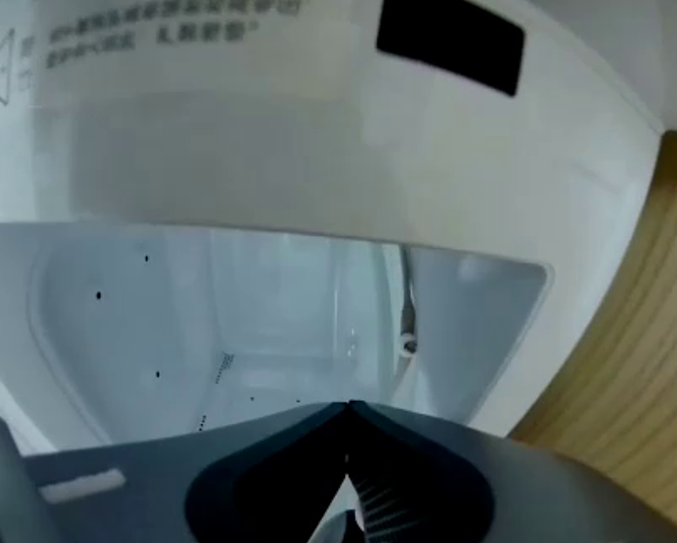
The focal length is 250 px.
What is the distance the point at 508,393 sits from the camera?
56 millimetres

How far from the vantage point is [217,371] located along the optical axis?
30.0 cm

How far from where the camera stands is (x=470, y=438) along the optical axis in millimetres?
66

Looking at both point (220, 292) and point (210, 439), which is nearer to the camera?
point (210, 439)

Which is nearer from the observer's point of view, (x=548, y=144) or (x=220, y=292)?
(x=548, y=144)

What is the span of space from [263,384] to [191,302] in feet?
0.47

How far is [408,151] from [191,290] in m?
0.28

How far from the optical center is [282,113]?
28mm

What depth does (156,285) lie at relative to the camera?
0.20 m

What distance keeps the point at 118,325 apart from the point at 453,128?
21.8 centimetres

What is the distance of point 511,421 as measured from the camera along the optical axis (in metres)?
0.06

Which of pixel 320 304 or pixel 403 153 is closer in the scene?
pixel 403 153

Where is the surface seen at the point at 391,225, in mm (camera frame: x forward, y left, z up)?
(34, -7, 6)

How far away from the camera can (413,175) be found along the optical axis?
32 millimetres

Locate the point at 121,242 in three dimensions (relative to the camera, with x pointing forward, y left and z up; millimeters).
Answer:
(153, 157, 23)

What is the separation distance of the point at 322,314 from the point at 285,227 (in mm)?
297

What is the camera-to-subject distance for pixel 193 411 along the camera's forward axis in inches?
9.35
